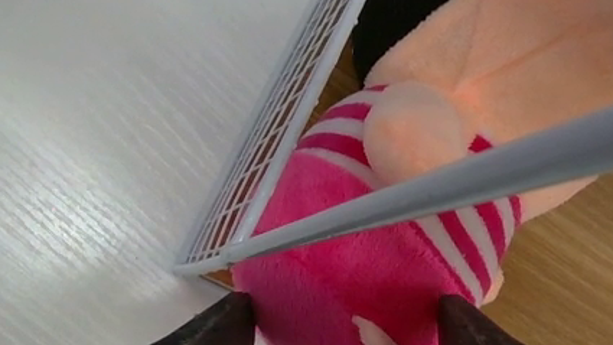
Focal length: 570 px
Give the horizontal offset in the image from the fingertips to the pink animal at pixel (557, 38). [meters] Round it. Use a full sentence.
I need to move sideways to line up with the pink animal at pixel (557, 38), and the move is 0.05 m to the right.
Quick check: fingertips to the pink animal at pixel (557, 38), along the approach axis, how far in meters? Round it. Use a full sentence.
Projected onto the approach axis, the distance from the fingertips to the pink animal at pixel (557, 38) comes to 0.05 m.
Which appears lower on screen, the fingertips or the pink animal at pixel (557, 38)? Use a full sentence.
In the picture, the fingertips appear lower than the pink animal at pixel (557, 38).
